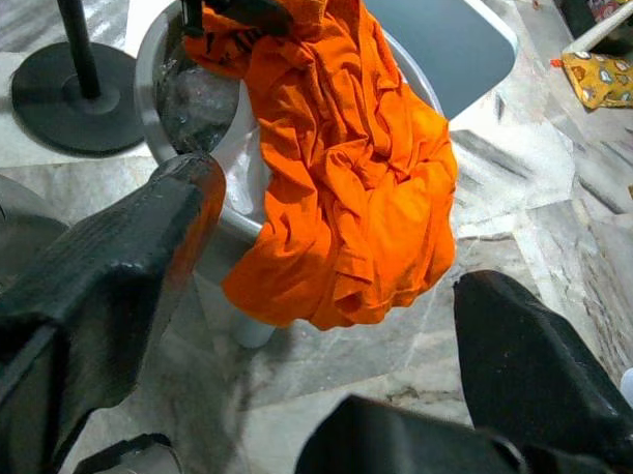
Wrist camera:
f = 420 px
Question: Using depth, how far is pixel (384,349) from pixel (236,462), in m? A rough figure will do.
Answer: 0.38 meters

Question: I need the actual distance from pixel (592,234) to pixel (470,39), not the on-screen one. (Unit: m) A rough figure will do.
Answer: 1.06 meters

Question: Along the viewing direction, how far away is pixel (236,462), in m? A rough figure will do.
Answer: 0.78 meters

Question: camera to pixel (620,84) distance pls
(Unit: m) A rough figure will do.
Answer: 1.50 meters

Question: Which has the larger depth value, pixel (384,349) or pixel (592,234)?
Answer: pixel (592,234)

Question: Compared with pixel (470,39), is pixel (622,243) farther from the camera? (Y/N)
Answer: Y

